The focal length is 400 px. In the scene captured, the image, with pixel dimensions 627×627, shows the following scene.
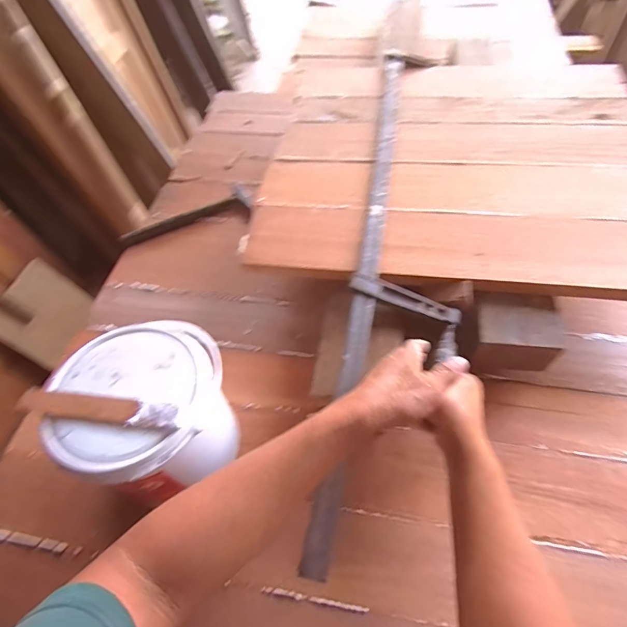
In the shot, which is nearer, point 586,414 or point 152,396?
point 152,396

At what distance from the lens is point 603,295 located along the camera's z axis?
1.858 feet

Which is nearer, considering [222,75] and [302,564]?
[302,564]

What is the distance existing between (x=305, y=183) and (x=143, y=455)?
549 millimetres

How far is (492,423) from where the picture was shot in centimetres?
61.2

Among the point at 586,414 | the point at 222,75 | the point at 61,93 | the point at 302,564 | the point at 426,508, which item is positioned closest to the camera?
the point at 302,564

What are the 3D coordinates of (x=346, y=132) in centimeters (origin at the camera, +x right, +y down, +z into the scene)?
(6.8, -37.2, 82.2)

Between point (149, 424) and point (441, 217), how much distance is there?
53.6cm

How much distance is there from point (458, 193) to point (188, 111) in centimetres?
216.6

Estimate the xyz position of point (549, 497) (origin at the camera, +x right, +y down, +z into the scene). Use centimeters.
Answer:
(31.6, 24.7, 53.5)

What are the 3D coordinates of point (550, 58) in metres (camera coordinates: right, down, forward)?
(0.730, -0.786, 1.231)

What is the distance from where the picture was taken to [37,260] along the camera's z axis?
1.590 metres

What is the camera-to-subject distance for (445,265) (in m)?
0.610

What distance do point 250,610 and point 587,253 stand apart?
0.665 metres

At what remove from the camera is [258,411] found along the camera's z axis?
639mm

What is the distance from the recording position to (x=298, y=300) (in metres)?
0.732

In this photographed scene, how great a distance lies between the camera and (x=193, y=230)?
0.878 m

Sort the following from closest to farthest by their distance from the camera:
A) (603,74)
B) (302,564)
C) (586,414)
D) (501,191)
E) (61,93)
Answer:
(302,564), (586,414), (501,191), (603,74), (61,93)

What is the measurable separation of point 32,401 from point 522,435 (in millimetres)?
639

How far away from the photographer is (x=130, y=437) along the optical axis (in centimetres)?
40.9

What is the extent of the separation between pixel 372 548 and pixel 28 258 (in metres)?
1.676

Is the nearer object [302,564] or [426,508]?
[302,564]

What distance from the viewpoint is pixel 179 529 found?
330mm
